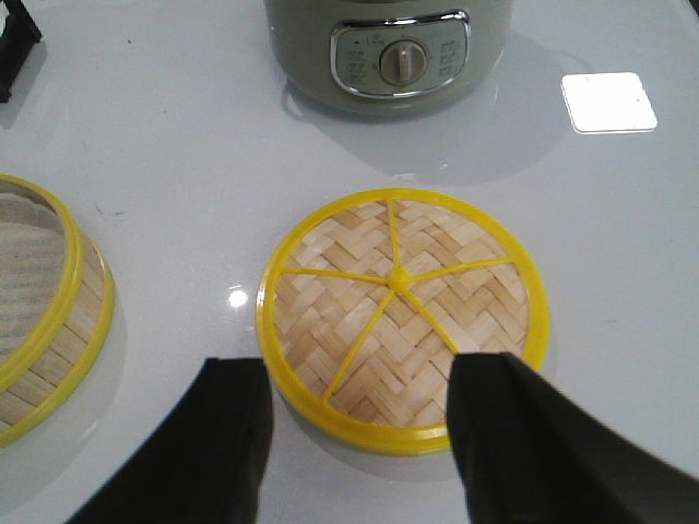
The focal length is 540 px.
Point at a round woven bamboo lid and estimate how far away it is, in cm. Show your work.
Location: (394, 281)
Edges: (295, 407), (498, 224)
Size in the image = √((498 − 295)² + (407 − 224)²) = 273 px
Actual size ≈ 21.7 cm
Depth = focal length × actual size / size in the image = 540 × 21.7 / 273 = 42.9 cm
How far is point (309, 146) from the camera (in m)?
0.54
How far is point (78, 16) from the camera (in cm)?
68.4
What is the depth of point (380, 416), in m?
0.36
